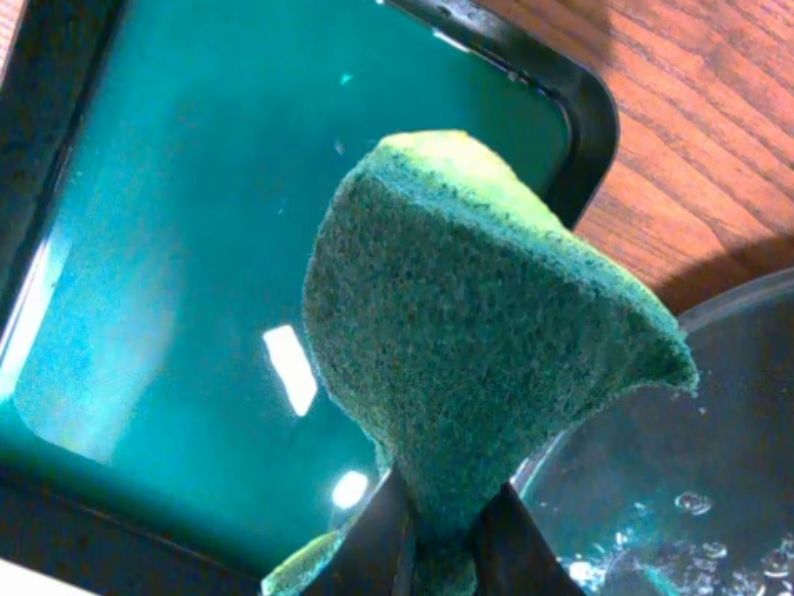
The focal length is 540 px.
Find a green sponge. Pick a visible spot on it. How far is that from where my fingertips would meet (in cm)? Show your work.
Where the fingertips would meet: at (439, 488), depth ≈ 9.5 cm
Green sponge: at (486, 331), depth ≈ 7.5 cm
Ahead = object depth - fingertip depth = 7.5 - 9.5 = -2.0 cm
Right of the fingertips ≈ 0.7 cm
Down from the fingertips ≈ -2.9 cm
Total distance = √(ahead² + right² + down²) = √((-2.0)² + 0.7² + (-2.9)²) = 3.6 cm
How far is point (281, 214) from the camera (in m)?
0.222
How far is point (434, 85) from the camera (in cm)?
21.1
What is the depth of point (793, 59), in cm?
21.6
